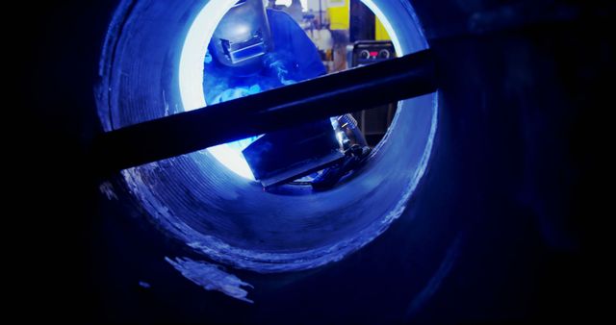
**How long would a straight line from the spot at [579, 148] to the blue welding jacket at [274, 63] be, in centimeters? Number only.**
148.1

**What depth would a depth sensor at the camera report for the blue welding jacket, in centimeters? Number only.**
184.1

**Distance between the spot at [9, 82] and the spot at [106, 268] please
Answer in centimeters. Number only.**
31.5

**depth of the spot at [305, 108]
Answer in centimeters. Number only.**
69.4

**Let me know the depth of the spot at [106, 268]. Answer in centimeters. Number only.**
68.3

**Compare the spot at [9, 82] with the spot at [579, 148]: which one is closer to the camera?**
spot at [579, 148]

